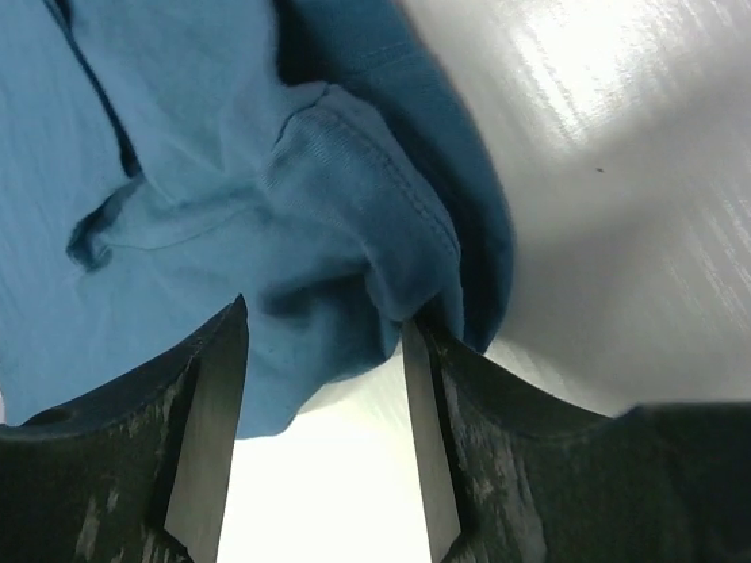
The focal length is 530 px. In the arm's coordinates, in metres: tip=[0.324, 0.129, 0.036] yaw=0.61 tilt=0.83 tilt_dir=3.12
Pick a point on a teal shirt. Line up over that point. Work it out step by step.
Teal shirt: pixel (317, 218)
Going straight down, the gripper lands at: (341, 306)
Gap right in the image ~ -0.004 m
Gap up in the image ~ 0.027 m
Image right, in the arm's axes = (cos(yaw), sin(yaw)) = (cos(0.61), sin(0.61)) = (0.820, 0.573)
Image up, in the arm's axes = (-sin(yaw), cos(yaw)) = (-0.573, 0.820)
Move = gap right * image right + gap up * image up = -0.004 * (0.820, 0.573) + 0.027 * (-0.573, 0.820) = (-0.019, 0.020) m
New position = tip + move = (0.324, 0.129) + (-0.019, 0.020) = (0.305, 0.149) m
Length of the move = sqrt((-0.019)**2 + 0.020**2) = 0.028 m
Lined up before moving (within 0.02 m)? 0.028 >= 0.02, so no
